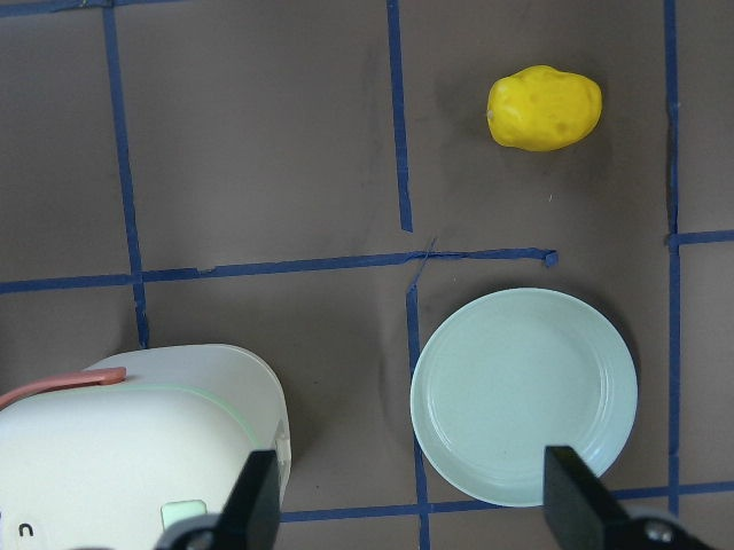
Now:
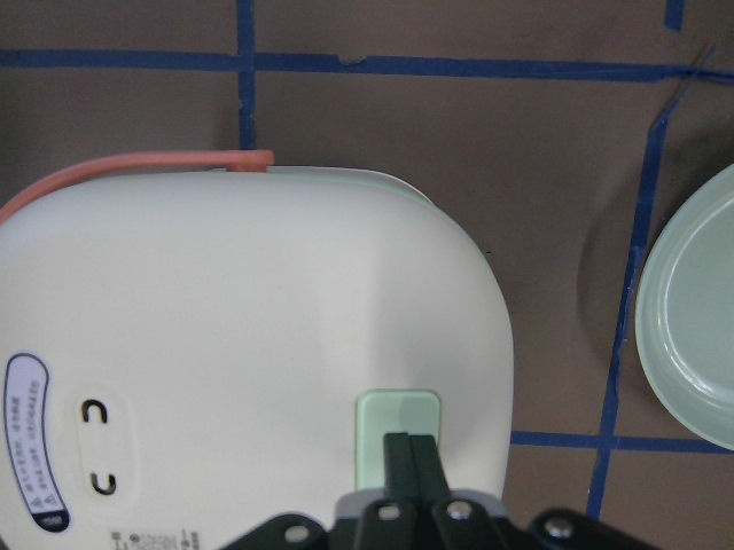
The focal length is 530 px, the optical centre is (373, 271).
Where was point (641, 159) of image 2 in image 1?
[405, 312]
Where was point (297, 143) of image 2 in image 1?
[176, 325]
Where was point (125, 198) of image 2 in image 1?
[39, 414]
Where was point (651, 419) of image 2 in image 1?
[451, 488]
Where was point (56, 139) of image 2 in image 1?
[13, 338]
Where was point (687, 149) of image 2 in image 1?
[433, 302]
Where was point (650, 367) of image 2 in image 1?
[431, 452]
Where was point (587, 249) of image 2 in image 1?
[381, 373]
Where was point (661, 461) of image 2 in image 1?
[465, 518]
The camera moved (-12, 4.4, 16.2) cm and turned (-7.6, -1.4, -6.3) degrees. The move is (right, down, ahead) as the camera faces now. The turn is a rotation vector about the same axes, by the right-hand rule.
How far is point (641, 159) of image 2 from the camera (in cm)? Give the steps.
In image 1: (405, 312)
Lens distortion: small
With the camera's turn undone = (405, 312) rotated by (7.6, 1.4, 6.3) degrees = (417, 246)
Parallax in x = 417 − 641 = -224 px
Pixels from centre = 417 − 373 = 44 px
Depth = (focal length × move right − pixels from centre × move ahead) ÷ parallax = (530 × (-12) − 44 × 16.2) ÷ (-224) = (-6360 − 712.8) ÷ (-224) = -7072.8 ÷ (-224) = 31.6 cm
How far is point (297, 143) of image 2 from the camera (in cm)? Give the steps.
In image 1: (176, 325)
Lens distortion: small
With the camera's turn undone = (176, 325) rotated by (7.6, 1.4, 6.3) degrees = (190, 233)
Parallax in x = 190 − 297 = -107 px
Pixels from centre = 190 − 373 = -183 px
Depth = (focal length × move right − pixels from centre × move ahead) ÷ parallax = (530 × (-12) − (-183) × 16.2) ÷ (-107) = (-6360 − (-2964.6)) ÷ (-107) = -3395.4 ÷ (-107) = 31.7 cm
